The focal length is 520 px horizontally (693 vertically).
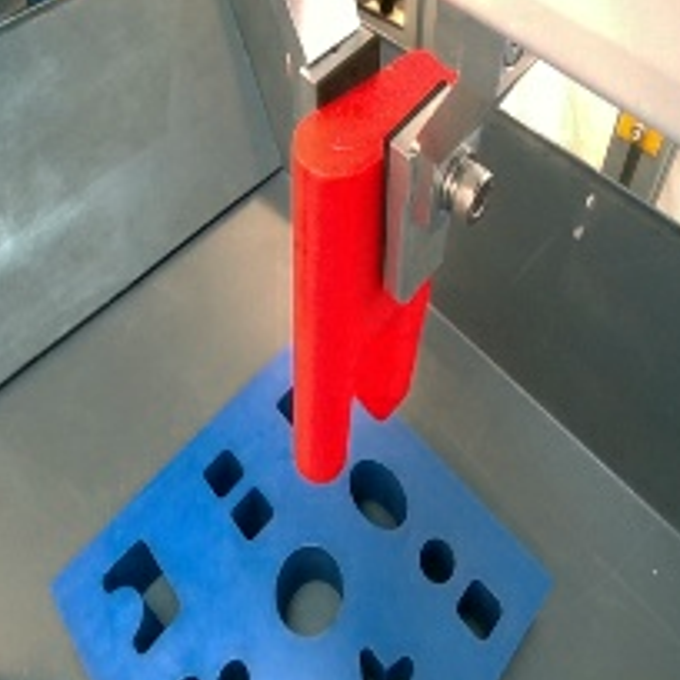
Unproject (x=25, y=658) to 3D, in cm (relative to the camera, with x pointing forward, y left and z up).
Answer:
(35.8, 21.7, -16.5)

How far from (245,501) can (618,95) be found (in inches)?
12.92

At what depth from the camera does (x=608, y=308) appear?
1.226 feet

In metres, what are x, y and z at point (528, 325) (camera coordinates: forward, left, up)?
(0.427, -0.156, 0.009)

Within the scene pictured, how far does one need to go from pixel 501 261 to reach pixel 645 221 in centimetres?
11.2

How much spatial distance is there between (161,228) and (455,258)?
297 mm

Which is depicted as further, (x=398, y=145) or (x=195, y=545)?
(x=195, y=545)

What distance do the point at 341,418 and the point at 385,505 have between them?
0.243 metres

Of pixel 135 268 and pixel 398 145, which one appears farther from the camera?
pixel 135 268

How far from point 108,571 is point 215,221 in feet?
1.019

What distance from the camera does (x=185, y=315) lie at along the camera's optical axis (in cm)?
50.2

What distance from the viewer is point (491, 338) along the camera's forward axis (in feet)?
1.500

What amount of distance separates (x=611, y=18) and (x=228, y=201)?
0.537 meters

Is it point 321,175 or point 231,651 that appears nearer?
point 321,175

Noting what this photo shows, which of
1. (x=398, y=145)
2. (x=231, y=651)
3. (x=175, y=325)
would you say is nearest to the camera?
(x=398, y=145)

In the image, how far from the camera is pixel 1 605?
1.233 ft

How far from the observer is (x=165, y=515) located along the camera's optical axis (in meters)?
0.351

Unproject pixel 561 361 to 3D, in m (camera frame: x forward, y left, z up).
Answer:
(0.414, -0.178, -0.013)

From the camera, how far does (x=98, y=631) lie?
31.6 centimetres

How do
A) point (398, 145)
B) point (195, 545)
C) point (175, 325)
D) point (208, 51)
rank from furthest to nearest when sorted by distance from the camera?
point (208, 51)
point (175, 325)
point (195, 545)
point (398, 145)

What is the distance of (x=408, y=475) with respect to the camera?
359mm

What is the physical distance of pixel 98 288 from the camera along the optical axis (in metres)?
0.507

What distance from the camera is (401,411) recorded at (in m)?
0.441
